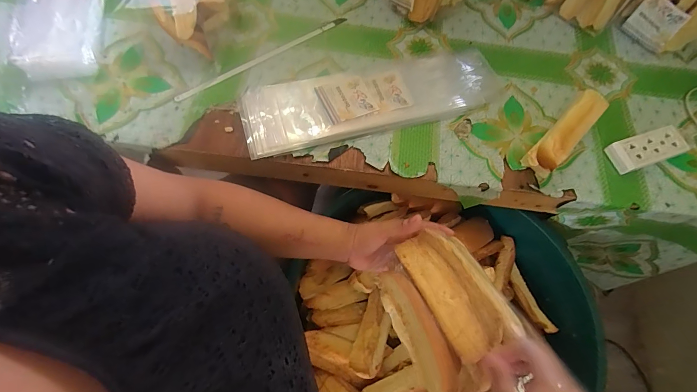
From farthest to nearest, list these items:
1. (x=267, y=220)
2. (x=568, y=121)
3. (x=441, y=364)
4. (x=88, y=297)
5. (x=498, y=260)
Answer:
1. (x=498, y=260)
2. (x=568, y=121)
3. (x=267, y=220)
4. (x=441, y=364)
5. (x=88, y=297)

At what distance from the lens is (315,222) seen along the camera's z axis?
417 mm

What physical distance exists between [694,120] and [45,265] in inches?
30.15

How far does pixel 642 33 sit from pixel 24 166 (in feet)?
2.558

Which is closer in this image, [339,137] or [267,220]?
[267,220]

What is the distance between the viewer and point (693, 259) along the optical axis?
0.554 meters

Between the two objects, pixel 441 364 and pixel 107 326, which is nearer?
pixel 107 326

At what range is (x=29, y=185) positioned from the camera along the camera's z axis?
0.551ft

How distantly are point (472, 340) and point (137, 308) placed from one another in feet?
0.956

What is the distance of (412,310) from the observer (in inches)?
14.49

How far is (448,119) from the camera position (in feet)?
1.598

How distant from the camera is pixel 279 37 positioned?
542 millimetres

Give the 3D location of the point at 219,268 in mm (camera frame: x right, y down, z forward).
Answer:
(-87, 49, 226)

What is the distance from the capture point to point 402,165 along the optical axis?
1.501 feet

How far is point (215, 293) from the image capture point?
8.24 inches

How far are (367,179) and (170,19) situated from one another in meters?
0.361

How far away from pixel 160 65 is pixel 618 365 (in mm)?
1311

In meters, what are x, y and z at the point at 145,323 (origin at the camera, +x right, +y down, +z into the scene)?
(-0.105, 0.066, 0.173)

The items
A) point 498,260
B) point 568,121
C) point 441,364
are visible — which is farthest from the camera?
point 498,260

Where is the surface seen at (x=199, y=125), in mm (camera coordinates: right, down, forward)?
(-207, -98, 467)

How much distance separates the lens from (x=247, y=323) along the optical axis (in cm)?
22.0

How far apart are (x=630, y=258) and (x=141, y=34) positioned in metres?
0.928

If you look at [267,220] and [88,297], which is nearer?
[88,297]
